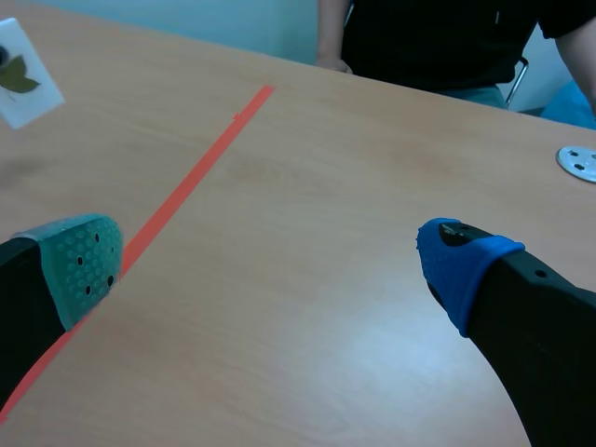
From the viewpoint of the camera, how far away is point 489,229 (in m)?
0.420

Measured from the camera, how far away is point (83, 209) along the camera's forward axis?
1.325ft

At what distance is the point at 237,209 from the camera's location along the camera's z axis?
41.8 cm

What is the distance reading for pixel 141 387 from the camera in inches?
11.40

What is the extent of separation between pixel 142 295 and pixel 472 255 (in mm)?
323

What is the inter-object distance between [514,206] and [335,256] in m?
0.243

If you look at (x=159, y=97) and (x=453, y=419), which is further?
(x=159, y=97)

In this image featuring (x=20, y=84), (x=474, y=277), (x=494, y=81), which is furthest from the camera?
(x=494, y=81)

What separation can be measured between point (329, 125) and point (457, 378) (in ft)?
1.202

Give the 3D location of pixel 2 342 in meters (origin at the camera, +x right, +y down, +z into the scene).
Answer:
(-0.063, 0.025, 0.075)

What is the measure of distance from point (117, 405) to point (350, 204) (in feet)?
0.985

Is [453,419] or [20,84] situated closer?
[453,419]

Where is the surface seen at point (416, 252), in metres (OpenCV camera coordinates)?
(0.122, 0.034, 0.392)

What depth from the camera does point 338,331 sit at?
1.082 feet

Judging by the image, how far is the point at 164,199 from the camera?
420 millimetres

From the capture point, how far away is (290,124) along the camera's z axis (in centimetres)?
52.8

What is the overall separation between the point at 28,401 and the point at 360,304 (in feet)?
0.930

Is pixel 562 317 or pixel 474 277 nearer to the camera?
pixel 562 317

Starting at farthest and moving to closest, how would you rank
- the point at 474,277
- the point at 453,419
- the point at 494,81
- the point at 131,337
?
the point at 494,81 → the point at 131,337 → the point at 453,419 → the point at 474,277

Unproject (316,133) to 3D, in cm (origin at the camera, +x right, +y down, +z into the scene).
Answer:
(1.7, -12.4, 51.6)

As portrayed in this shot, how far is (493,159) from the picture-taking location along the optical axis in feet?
1.651

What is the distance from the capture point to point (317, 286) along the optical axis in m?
0.359
